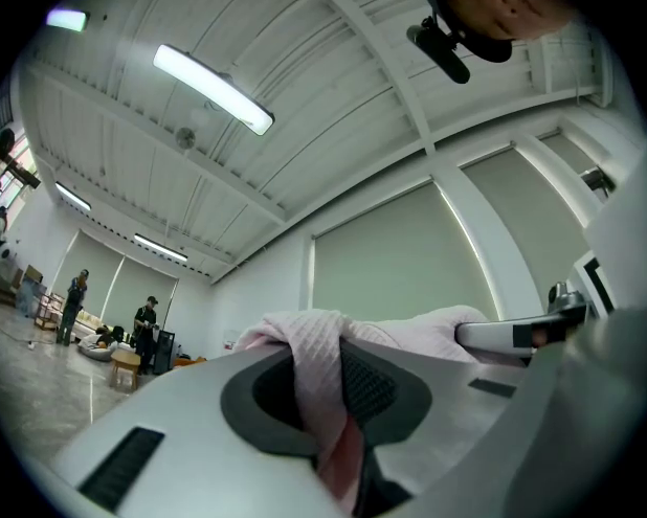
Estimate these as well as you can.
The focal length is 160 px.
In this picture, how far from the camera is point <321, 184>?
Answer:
The camera is 1.81 m from point <321, 184>.
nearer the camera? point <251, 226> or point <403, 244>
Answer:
Point <403, 244> is closer.
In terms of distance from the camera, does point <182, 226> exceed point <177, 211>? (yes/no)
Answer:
yes
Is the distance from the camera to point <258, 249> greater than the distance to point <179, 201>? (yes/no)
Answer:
yes
